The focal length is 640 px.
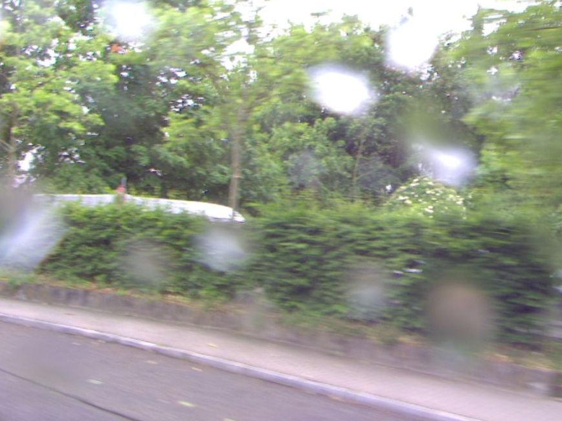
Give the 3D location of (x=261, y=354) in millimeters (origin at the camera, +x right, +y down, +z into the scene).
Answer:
(-301, 2190, 10179)

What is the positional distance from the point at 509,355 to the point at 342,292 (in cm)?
335

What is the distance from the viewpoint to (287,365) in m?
9.30

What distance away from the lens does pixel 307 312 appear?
37.0 feet

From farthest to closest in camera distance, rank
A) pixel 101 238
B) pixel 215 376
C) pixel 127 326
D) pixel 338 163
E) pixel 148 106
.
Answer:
pixel 338 163 > pixel 148 106 > pixel 101 238 > pixel 127 326 > pixel 215 376

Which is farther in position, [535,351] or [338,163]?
[338,163]

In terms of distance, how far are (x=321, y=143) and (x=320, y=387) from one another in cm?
2484

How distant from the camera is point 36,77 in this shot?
17495 millimetres

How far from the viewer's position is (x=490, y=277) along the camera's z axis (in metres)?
9.39

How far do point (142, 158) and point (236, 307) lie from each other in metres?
10.4

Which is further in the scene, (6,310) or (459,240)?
(6,310)

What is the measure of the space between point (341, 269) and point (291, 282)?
101 cm

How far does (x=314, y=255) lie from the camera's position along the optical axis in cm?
1149

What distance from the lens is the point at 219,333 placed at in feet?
39.5

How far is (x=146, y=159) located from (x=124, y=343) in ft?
39.5

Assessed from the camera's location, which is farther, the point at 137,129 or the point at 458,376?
the point at 137,129

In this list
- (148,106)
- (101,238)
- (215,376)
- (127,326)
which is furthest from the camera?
(148,106)

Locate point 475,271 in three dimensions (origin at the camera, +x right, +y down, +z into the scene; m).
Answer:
(3.00, 0.88, 9.55)

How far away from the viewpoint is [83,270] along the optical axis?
14.9m

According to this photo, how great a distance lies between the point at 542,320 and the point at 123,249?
8.91 m

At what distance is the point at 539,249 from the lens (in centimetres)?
921

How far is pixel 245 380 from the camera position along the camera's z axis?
8560mm

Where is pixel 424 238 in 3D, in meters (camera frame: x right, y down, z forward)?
(2.35, 0.43, 10.35)
